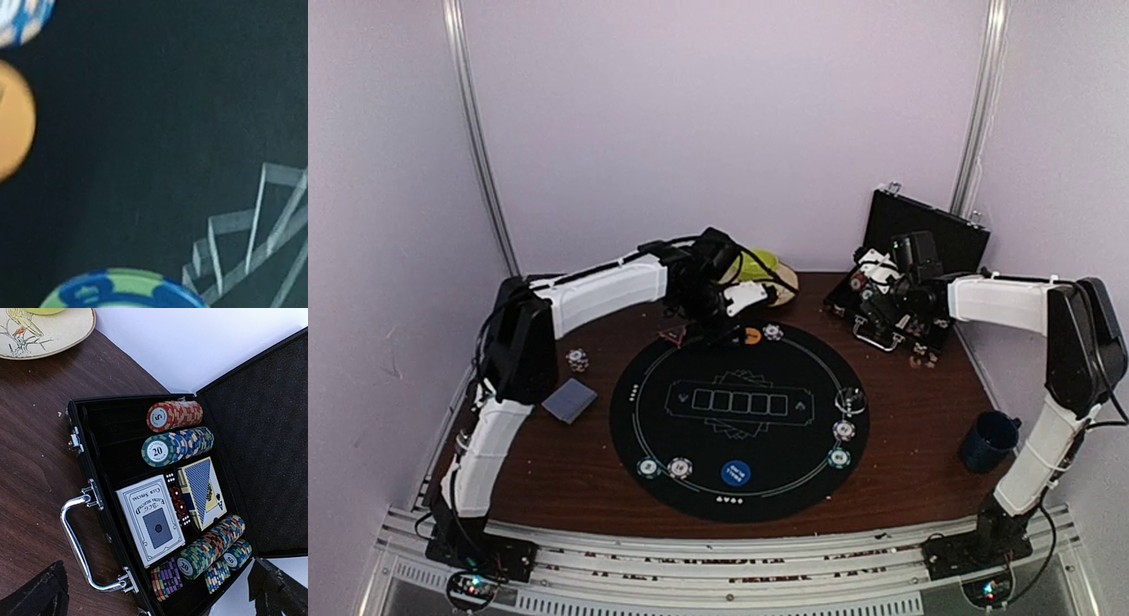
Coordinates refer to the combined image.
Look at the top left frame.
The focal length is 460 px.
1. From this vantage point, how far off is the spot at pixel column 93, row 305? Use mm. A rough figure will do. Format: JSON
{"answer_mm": 86}
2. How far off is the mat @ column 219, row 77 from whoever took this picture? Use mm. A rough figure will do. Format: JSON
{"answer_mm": 171}
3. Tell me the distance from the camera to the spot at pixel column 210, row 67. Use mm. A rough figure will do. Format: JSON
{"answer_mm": 171}
